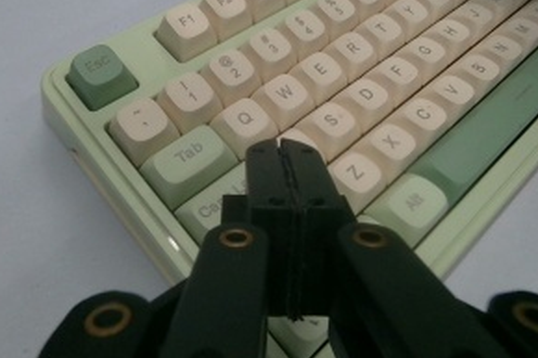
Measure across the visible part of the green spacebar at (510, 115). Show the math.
True span ≈ 1.6 cm
Edge pixels: (490, 95), (523, 128)
Span in the image = √((523 - 490)² + (128 - 95)²) = 47 px
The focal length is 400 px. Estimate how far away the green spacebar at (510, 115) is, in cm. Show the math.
Depth = focal length · true span / span in the image = 400 · 1.6 / 47 = 13.6 cm
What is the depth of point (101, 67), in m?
0.138
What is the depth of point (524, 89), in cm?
15.4
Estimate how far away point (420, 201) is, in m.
0.126
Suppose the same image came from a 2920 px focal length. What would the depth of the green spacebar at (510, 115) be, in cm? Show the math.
Depth = focal length · true span / span in the image = 2920 · 1.6 / 47 = 99.4 cm
